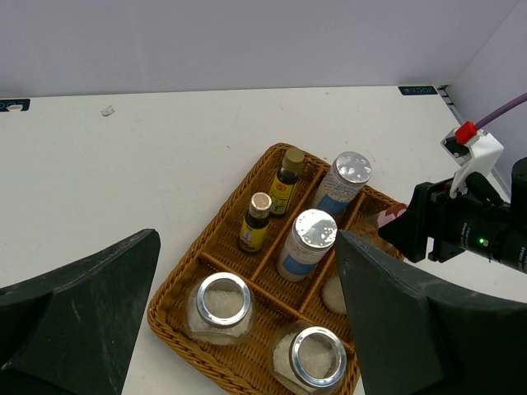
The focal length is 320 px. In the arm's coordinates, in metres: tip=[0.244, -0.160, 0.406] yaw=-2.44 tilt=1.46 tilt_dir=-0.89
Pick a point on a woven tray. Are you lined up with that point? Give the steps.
Woven tray: pixel (236, 366)
Spot straight below the gripper: (209, 352)
Gap right in the image ≈ 0.041 m
Gap up in the image ≈ -0.016 m
Image right, in the arm's axes = (cos(yaw), sin(yaw)) = (cos(-2.44), sin(-2.44)) = (-0.764, -0.645)
Image up, in the arm's axes = (-sin(yaw), cos(yaw)) = (0.645, -0.764)
Move = gap right × image right + gap up × image up = 0.041 × (-0.764, -0.645) + (-0.016) × (0.645, -0.764) = (-0.042, -0.014) m
Goal = tip + move = (0.244, -0.160) + (-0.042, -0.014) = (0.202, -0.174) m
Length of the move = √((-0.042)² + (-0.014)²) = 0.044 m
Lined up (within 0.02 m)? 0.044 ≥ 0.02, so no
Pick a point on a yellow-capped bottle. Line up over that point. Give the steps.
Yellow-capped bottle: pixel (288, 174)
Spot straight below the gripper: (209, 352)
Gap right in the image ≈ 0.094 m
Gap up in the image ≈ 0.236 m
Image right, in the arm's axes = (cos(yaw), sin(yaw)) = (cos(-2.44), sin(-2.44)) = (-0.764, -0.645)
Image up, in the arm's axes = (-sin(yaw), cos(yaw)) = (0.645, -0.764)
Move = gap right × image right + gap up × image up = 0.094 × (-0.764, -0.645) + 0.236 × (0.645, -0.764) = (0.080, -0.241) m
Goal = tip + move = (0.244, -0.160) + (0.080, -0.241) = (0.324, -0.401) m
Length of the move = √(0.080² + (-0.241)²) = 0.254 m
Lined up before the move (within 0.02 m)? 0.254 ≥ 0.02, so no
